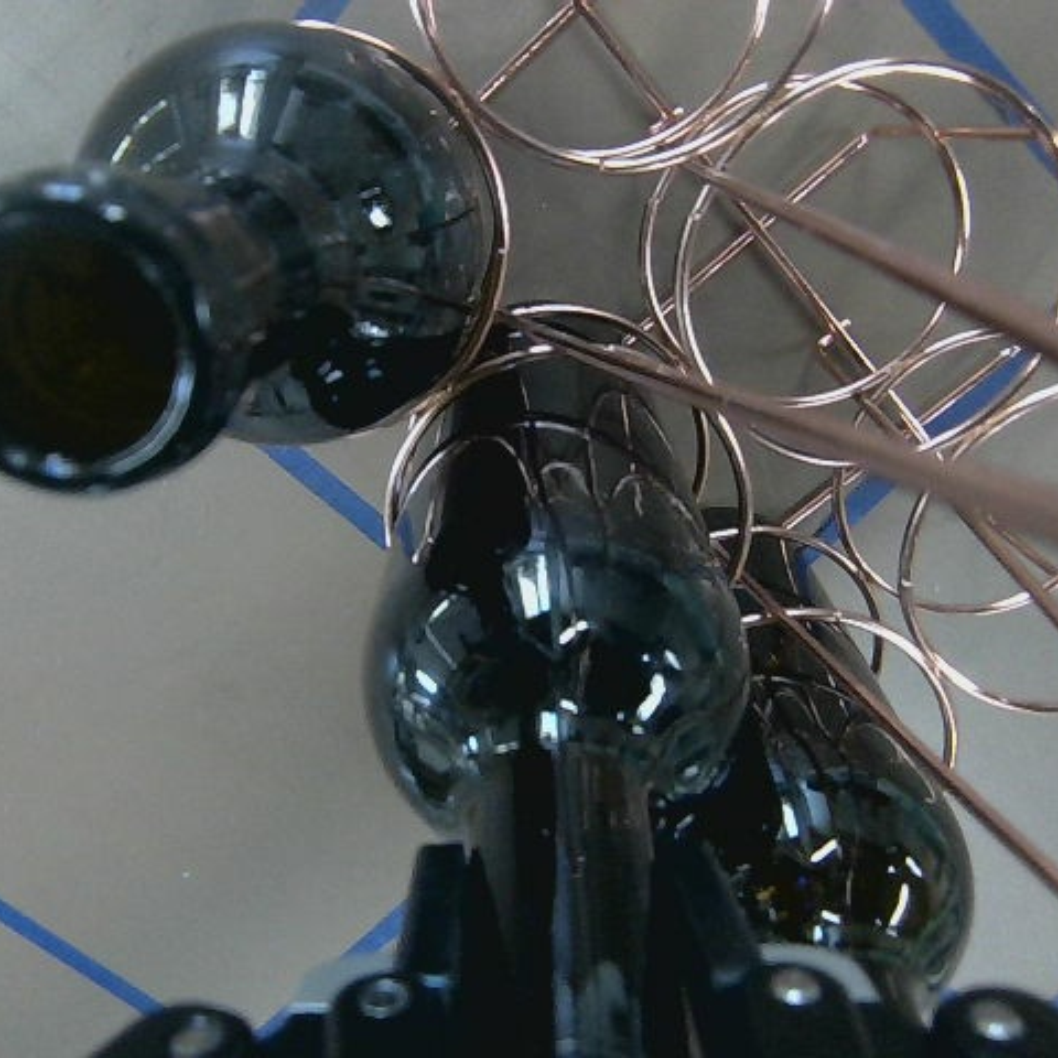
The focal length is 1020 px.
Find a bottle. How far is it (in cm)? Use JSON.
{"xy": [263, 258], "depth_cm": 13.7}
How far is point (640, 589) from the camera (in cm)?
17.8
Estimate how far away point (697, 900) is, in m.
0.124
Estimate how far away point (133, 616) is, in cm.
37.7
